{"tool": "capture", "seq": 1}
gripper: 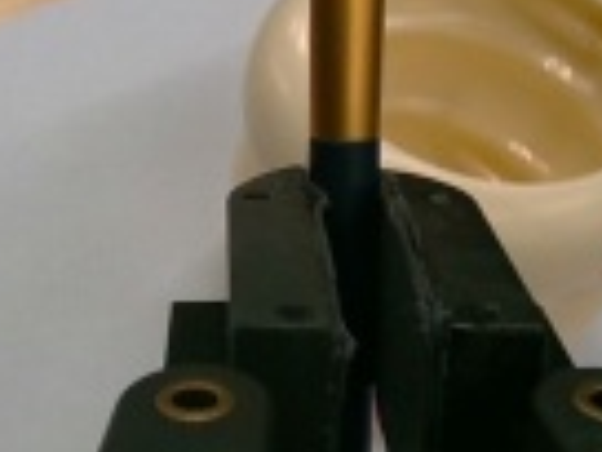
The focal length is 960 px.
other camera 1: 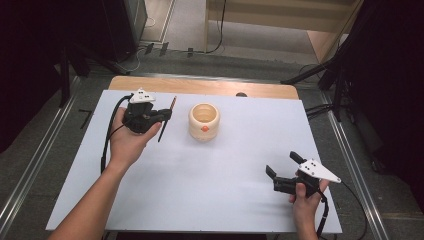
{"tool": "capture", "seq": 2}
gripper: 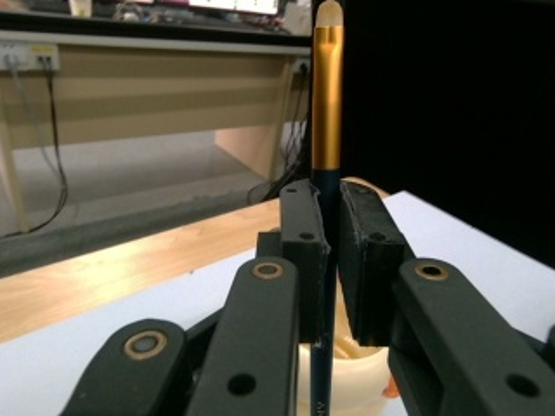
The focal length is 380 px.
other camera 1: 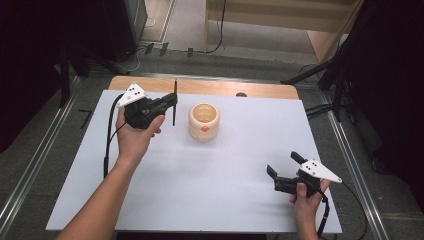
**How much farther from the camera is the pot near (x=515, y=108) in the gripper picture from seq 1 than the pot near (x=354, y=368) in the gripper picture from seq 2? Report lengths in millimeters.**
62

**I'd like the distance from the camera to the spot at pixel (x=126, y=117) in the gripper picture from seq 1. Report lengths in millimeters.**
323

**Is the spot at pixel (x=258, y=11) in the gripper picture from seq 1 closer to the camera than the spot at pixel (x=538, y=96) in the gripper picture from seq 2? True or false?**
true

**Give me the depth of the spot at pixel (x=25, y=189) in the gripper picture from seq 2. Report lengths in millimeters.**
1629

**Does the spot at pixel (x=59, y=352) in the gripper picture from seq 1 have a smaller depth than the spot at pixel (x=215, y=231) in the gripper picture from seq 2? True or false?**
true

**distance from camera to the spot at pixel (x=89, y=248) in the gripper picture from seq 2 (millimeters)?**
1440

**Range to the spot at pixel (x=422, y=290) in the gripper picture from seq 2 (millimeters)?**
68

